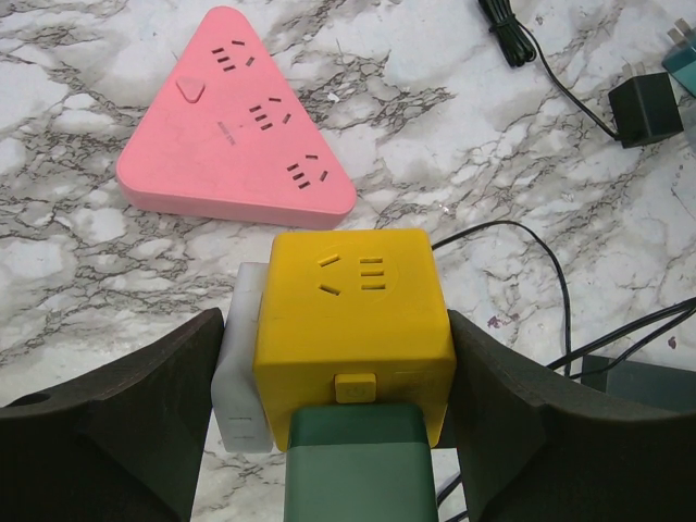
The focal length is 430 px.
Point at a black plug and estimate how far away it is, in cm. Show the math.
Position in the image: (644, 103)
Opposite edges: (635, 76), (654, 143)
Apparent size = √((654 - 635)² + (143 - 76)²) = 70 px
True size ≈ 5.3 cm
Depth = focal length · true size / apparent size = 430 · 5.3 / 70 = 32.6 cm
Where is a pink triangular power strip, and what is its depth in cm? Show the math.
Position in the image: (225, 146)
Opposite edges: (136, 206), (298, 102)
Apparent size = √((298 - 136)² + (206 - 102)²) = 193 px
True size ≈ 11.4 cm
Depth = focal length · true size / apparent size = 430 · 11.4 / 193 = 25.4 cm
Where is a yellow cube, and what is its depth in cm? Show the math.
Position in the image: (353, 321)
Opposite edges: (257, 343), (450, 335)
Apparent size = √((450 - 257)² + (343 - 335)²) = 193 px
True size ≈ 5.6 cm
Depth = focal length · true size / apparent size = 430 · 5.6 / 193 = 12.5 cm
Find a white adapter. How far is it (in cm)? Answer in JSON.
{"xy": [237, 407], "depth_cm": 13.0}
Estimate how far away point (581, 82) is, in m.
0.340
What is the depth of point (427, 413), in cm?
13.3
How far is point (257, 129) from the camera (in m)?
0.252
